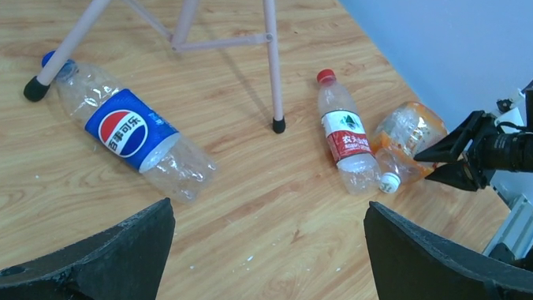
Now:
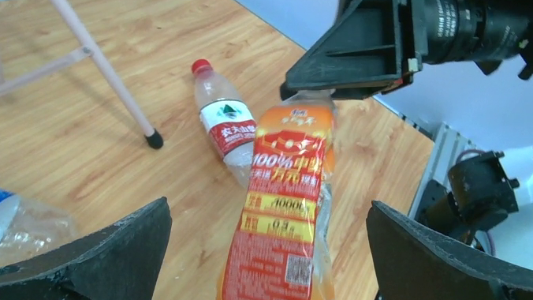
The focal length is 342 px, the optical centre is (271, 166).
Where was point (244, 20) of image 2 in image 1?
[365, 47]
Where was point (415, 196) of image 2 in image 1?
[482, 251]
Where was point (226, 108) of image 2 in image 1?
[348, 118]
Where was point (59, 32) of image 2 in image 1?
[221, 14]
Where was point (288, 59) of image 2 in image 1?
[396, 92]
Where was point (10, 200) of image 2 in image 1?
[176, 135]
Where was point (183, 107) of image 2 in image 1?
[303, 105]
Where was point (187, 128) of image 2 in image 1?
[303, 124]
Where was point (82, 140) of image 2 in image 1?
[223, 106]
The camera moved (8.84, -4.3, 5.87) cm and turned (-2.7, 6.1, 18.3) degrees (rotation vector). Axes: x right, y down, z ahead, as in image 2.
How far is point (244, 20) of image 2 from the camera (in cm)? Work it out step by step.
Same point in image 1: (365, 47)
Lens distortion: small
Corrected for the turn = (365, 47) rotated by (2.7, -6.1, -18.3) degrees = (285, 13)
Disparity in x = 285 - 244 = 41 px
Pixels from centre = 285 - 271 = 14 px
Depth = (focal length * move right - pixels from centre * move ahead) / disparity = (342 * 8.84 - 14 * 5.87) / 41 = (3023.28 - 82.18) / 41 = 2941.1 / 41 = 71.7 cm
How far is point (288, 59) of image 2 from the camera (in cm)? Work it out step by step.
Same point in image 1: (396, 92)
Lens distortion: small
Corrected for the turn = (396, 92) rotated by (2.7, -6.1, -18.3) degrees = (327, 48)
Disparity in x = 327 - 288 = 39 px
Pixels from centre = 327 - 271 = 56 px
Depth = (focal length * move right - pixels from centre * move ahead) / disparity = (342 * 8.84 - 56 * 5.87) / 39 = (3023.28 - 328.72) / 39 = 2694.56 / 39 = 69.1 cm
